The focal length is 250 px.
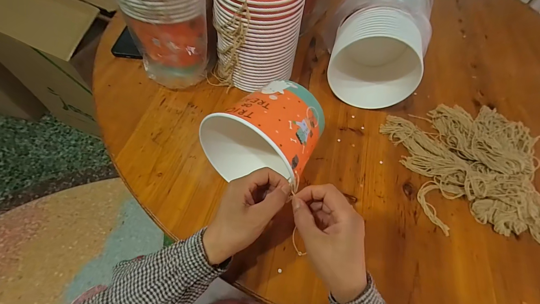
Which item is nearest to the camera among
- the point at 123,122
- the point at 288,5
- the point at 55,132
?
the point at 288,5

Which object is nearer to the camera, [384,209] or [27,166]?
[384,209]

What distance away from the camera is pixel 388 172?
45.6 centimetres

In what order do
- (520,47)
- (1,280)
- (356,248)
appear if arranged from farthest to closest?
(1,280) > (520,47) > (356,248)

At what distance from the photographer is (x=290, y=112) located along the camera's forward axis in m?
0.332

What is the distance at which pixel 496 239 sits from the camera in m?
0.404

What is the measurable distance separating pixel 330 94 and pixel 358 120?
0.086 m

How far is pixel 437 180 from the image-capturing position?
1.472ft

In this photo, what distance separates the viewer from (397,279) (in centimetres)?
36.8

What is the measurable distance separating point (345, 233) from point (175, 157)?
32.1 cm

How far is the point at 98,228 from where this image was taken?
107.3 cm

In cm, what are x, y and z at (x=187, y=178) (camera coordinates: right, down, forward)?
(-14.2, 4.6, 42.3)

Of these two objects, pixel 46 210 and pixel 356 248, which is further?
pixel 46 210

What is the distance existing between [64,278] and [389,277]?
3.916 feet

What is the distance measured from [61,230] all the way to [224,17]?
3.903 feet

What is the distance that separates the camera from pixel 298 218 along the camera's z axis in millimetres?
269

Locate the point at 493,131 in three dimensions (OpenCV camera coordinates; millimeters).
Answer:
(431, -40, 475)

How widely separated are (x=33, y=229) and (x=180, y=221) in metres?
1.124

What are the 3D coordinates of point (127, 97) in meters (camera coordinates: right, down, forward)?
(-0.287, -0.109, 0.495)

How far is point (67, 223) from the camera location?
42.45 inches

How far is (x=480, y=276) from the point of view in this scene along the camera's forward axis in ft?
1.233

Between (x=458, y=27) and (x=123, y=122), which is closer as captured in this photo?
(x=123, y=122)

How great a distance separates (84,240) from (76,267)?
0.104 m
